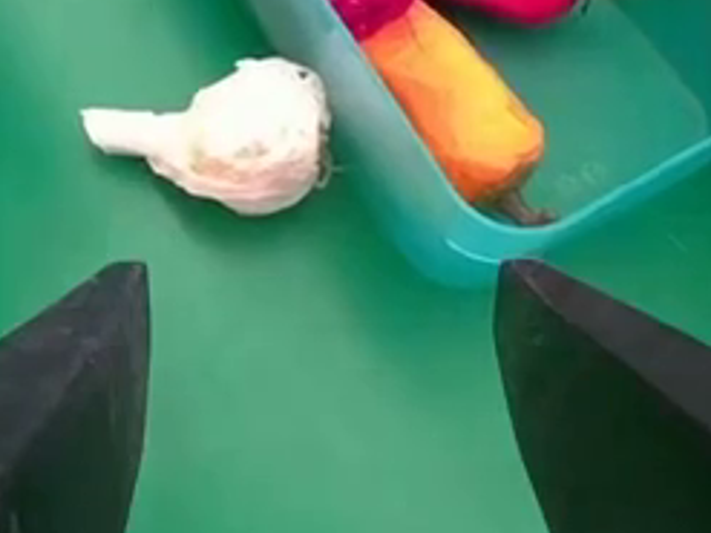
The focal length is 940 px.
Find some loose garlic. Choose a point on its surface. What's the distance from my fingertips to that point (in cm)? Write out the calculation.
Where the fingertips would meet: pixel (331, 310), depth ≈ 10.9 cm
Loose garlic: pixel (223, 133), depth ≈ 25.0 cm
Forward = object depth − fingertip depth = 25.0 − 10.9 = 14.1 cm
Right of the fingertips ≈ -1.5 cm
Down from the fingertips ≈ -2.3 cm
Straight-line distance = √(forward² + right² + down²) = √(14.1² + (-1.5)² + (-2.3)²) = 14.4 cm
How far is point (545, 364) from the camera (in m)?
0.100
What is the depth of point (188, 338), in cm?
25.7
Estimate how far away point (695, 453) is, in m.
0.071
